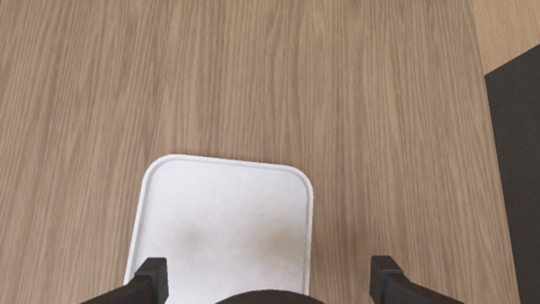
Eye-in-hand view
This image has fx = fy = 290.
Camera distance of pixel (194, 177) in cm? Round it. 21 centimeters
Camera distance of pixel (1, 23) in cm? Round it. 22 centimeters
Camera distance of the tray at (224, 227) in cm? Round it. 21 centimeters
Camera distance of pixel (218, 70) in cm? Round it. 24 centimeters
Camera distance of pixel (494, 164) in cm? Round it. 25 centimeters
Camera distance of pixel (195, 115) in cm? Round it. 22 centimeters
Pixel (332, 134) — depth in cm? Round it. 23 centimeters
